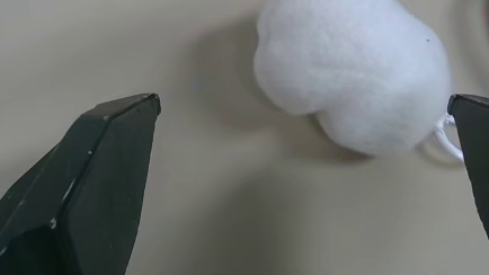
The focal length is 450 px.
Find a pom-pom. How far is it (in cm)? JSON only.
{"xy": [352, 55], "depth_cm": 11.8}
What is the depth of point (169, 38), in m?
0.15
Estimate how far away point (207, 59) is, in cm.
14.5
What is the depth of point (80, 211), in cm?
6.3
